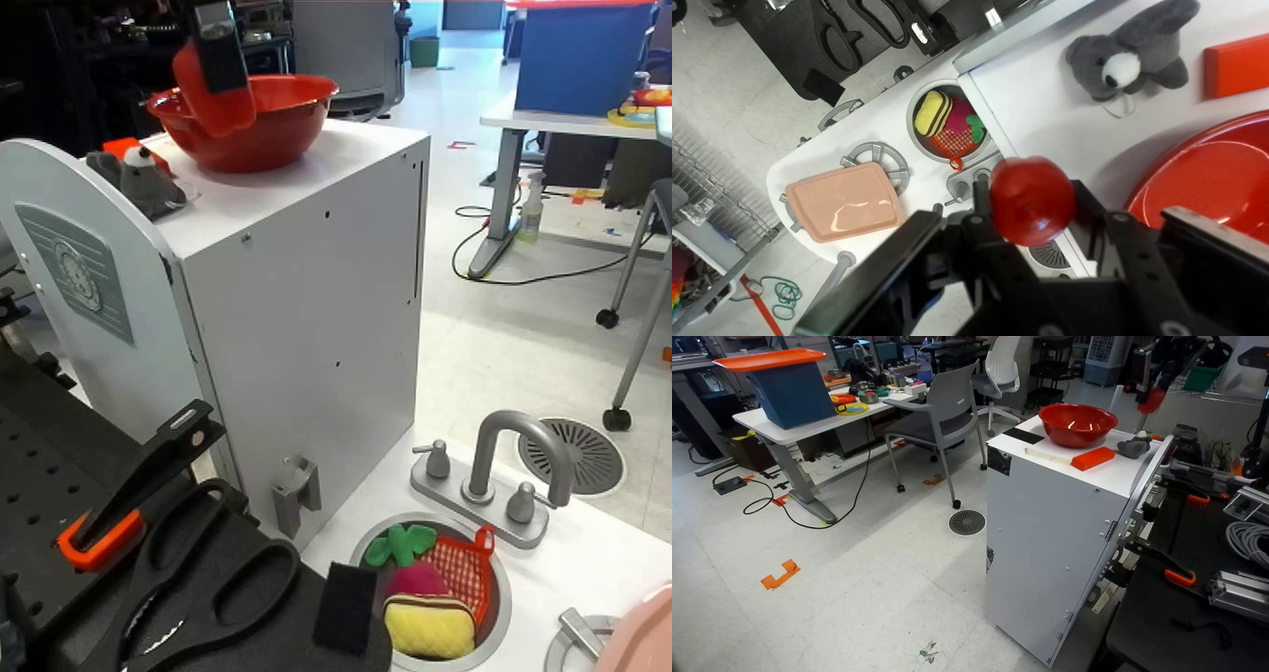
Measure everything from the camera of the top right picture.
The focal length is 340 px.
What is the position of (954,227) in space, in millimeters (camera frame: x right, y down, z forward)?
(-6, 23, 129)

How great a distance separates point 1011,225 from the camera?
0.146m

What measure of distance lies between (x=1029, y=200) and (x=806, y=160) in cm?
66.9

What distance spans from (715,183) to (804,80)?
1102 millimetres

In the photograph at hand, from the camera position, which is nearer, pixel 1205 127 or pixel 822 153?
pixel 1205 127

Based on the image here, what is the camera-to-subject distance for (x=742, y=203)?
49.21 inches

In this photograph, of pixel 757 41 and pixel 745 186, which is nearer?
pixel 757 41

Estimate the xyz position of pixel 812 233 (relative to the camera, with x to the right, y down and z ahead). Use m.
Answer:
(-0.342, 0.143, 0.744)

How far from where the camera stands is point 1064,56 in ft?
0.705

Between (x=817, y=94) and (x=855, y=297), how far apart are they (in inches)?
13.23

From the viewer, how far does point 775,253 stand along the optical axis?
1.425 meters

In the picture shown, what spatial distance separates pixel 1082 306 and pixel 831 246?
30.79 inches

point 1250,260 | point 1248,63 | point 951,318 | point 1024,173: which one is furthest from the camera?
point 951,318

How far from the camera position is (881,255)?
10.4 cm

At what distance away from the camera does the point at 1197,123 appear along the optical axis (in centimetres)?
22.4

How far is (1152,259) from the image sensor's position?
0.314ft

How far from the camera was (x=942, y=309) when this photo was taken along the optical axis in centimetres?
143.0

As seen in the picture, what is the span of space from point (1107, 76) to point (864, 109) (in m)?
0.550

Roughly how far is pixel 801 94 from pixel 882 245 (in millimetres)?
327

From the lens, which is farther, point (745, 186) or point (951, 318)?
point (951, 318)

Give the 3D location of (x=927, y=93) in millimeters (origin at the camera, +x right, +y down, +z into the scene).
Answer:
(-78, -136, 627)

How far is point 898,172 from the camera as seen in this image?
679 mm

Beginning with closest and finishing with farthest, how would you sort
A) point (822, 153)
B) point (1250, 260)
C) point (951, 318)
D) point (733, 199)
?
point (1250, 260)
point (822, 153)
point (733, 199)
point (951, 318)
